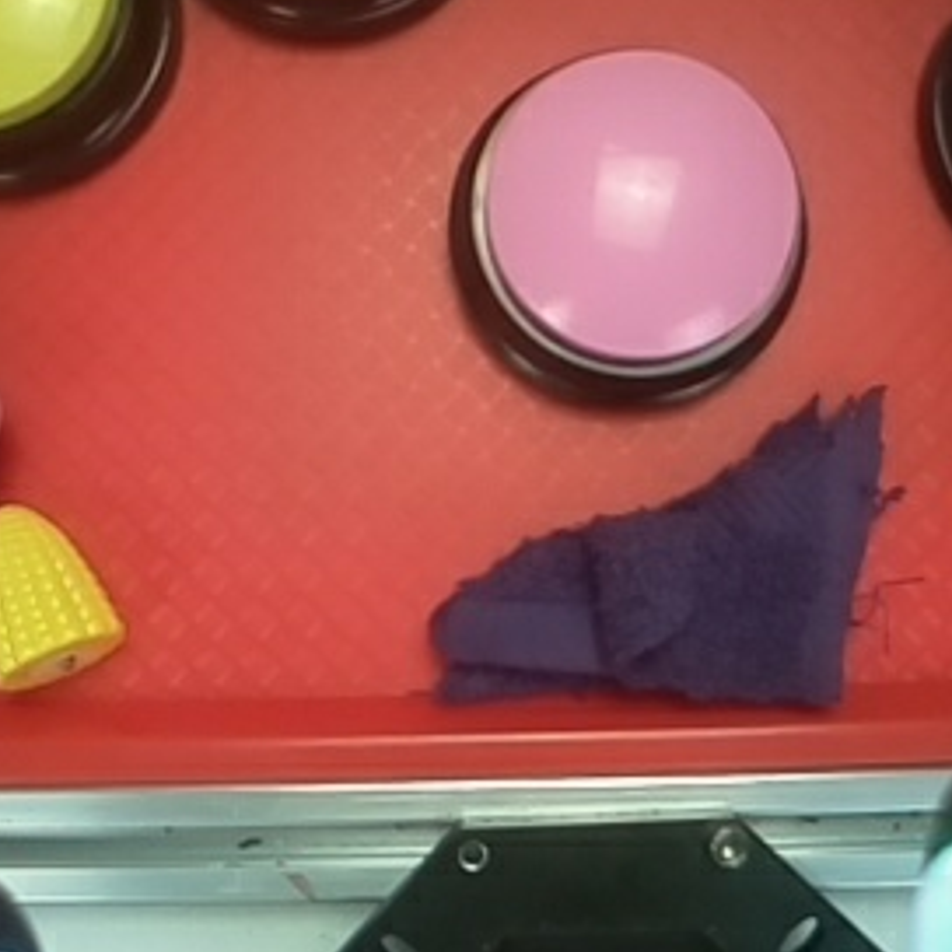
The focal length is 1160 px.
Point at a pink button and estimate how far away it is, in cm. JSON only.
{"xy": [635, 208], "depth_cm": 26.5}
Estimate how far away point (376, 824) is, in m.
0.288
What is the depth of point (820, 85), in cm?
29.7
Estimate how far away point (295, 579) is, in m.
0.292
